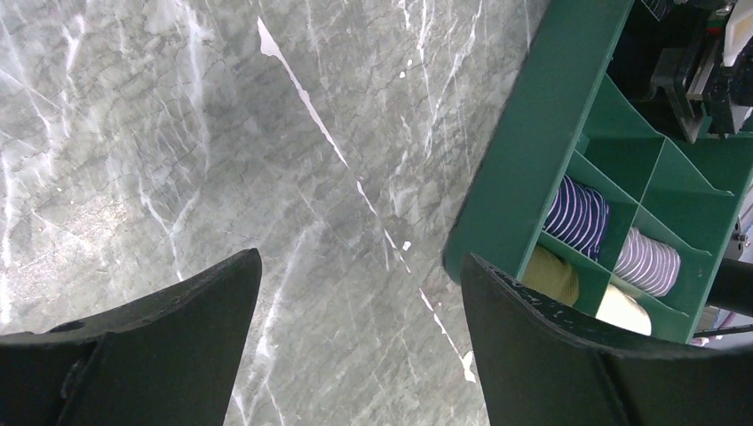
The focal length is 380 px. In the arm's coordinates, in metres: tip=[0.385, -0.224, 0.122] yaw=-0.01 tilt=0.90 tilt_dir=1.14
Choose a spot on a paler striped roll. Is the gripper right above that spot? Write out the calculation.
Paler striped roll: at (646, 268)
Going straight down, the gripper lands at: (289, 229)
Offset right in the picture ≈ 0.298 m
Offset up in the picture ≈ -0.043 m
Picture right, in the arm's axes = (cos(yaw), sin(yaw)) = (cos(-0.01), sin(-0.01)) = (1.000, -0.010)
Picture up, in the arm's axes = (-sin(yaw), cos(yaw)) = (0.010, 1.000)
Move = offset right · picture right + offset up · picture up = 0.298 · (1.000, -0.010) + (-0.043) · (0.010, 1.000) = (0.298, -0.046) m
New position = tip + move = (0.385, -0.224) + (0.298, -0.046) = (0.683, -0.270) m
Distance to move = √(0.298² + (-0.046)²) = 0.302 m
Lined up (within 0.02 m)? 0.302 ≥ 0.02, so no
